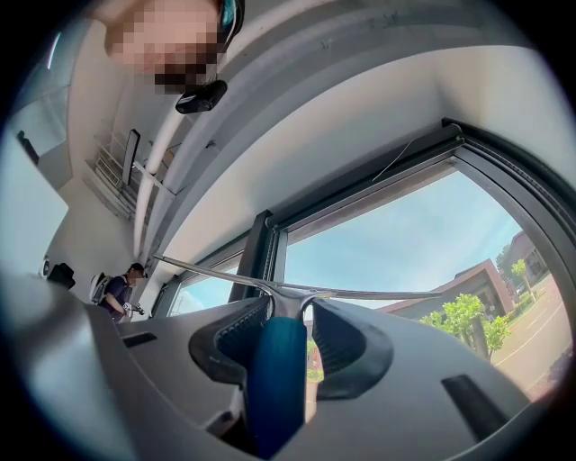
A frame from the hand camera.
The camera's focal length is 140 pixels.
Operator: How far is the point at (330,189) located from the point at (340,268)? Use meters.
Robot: 0.276
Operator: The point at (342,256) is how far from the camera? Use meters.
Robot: 0.473
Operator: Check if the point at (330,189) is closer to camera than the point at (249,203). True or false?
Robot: True
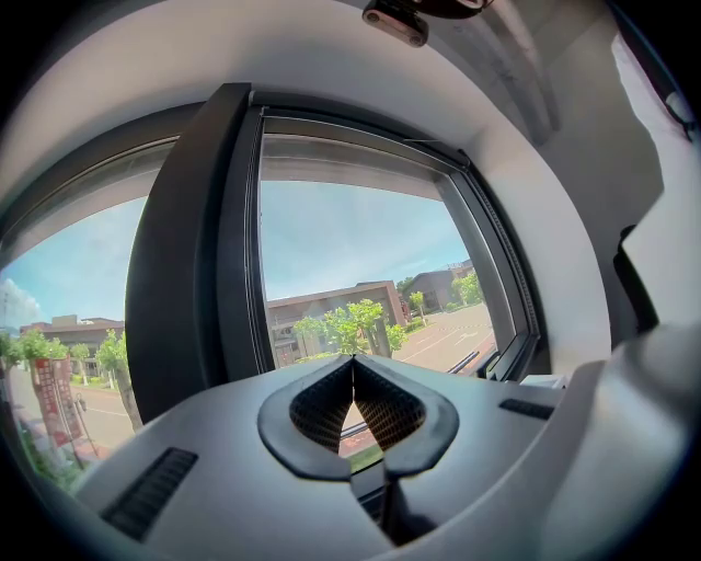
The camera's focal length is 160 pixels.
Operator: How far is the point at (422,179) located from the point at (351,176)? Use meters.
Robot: 0.355
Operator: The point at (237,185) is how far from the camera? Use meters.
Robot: 0.171
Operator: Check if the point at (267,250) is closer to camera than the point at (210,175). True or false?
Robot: False
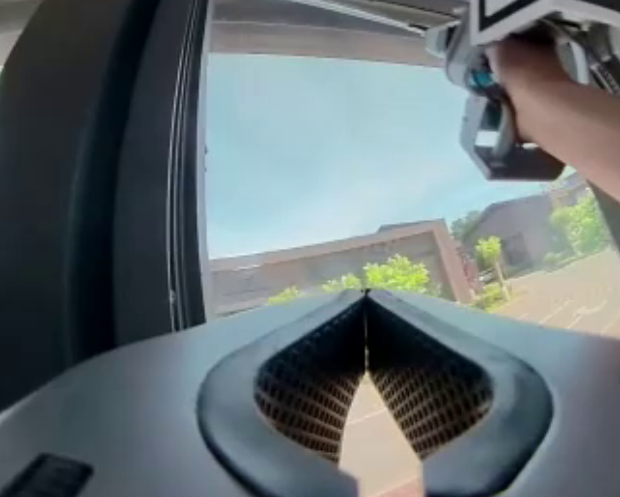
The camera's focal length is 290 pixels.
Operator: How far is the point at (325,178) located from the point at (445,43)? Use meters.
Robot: 0.239
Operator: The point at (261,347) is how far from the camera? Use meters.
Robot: 0.081
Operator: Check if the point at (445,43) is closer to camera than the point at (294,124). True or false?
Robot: True
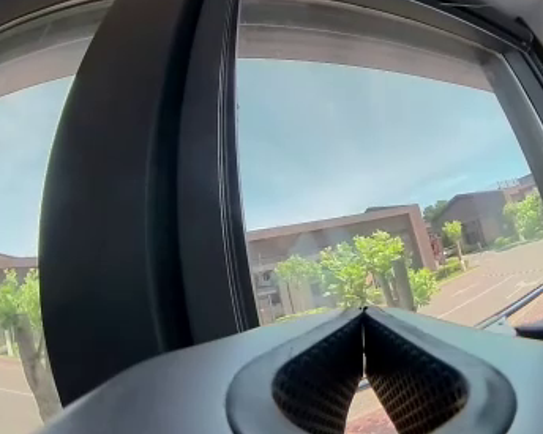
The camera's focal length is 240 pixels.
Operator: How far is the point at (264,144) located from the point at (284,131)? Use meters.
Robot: 0.043
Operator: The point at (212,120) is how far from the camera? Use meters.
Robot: 0.197
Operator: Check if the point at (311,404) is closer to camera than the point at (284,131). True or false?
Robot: True
